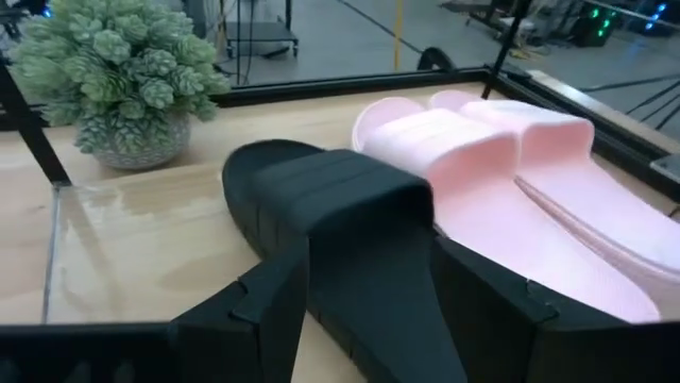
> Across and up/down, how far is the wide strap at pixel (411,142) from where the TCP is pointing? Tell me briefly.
Shift 3.6 centimetres to the right and 0.9 centimetres up.
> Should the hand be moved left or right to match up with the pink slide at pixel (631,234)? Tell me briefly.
Looks like right.
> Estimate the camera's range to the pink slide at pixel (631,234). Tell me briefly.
Estimated at 22.4 centimetres.
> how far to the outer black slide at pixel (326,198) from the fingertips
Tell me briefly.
Approximately 6.0 centimetres.
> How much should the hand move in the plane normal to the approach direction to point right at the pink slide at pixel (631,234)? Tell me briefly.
Move 18.0 centimetres to the right and 4.5 centimetres down.
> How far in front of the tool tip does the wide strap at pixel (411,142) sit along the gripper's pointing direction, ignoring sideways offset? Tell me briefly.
About 13.6 centimetres along the axis.
